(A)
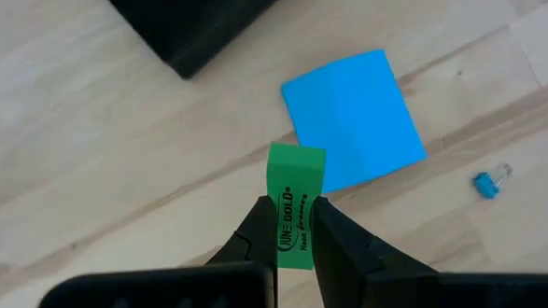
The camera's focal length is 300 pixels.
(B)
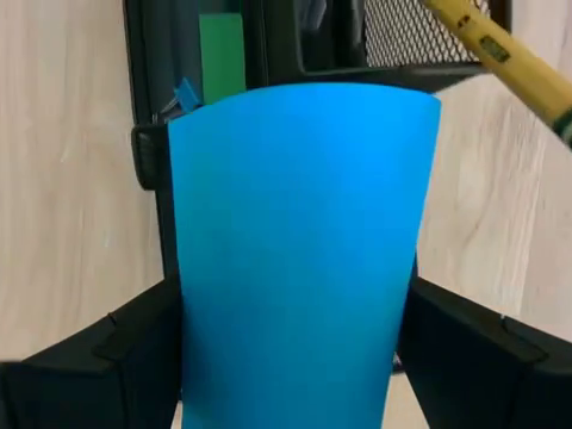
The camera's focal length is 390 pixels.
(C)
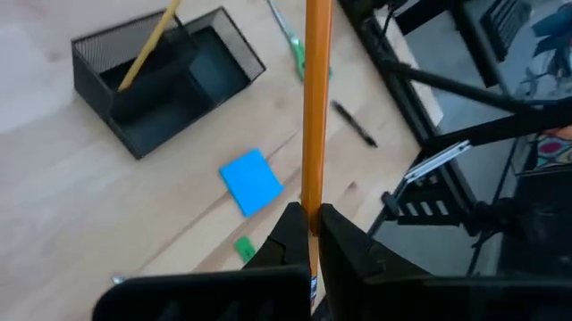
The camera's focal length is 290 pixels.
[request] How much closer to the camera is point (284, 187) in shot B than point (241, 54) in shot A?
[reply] 0.129 meters
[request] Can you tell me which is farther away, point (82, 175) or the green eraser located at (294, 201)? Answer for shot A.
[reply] point (82, 175)
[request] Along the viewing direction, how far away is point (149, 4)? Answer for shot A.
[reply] around 0.195 meters
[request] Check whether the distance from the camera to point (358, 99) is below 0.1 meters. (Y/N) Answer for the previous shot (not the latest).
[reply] Y
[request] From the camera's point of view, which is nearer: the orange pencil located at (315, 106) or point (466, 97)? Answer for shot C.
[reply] the orange pencil located at (315, 106)
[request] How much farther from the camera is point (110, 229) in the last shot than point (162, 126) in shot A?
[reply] 0.112 meters
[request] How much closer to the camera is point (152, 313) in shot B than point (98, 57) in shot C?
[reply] 0.204 meters
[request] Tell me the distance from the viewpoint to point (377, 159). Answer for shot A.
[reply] around 0.186 meters
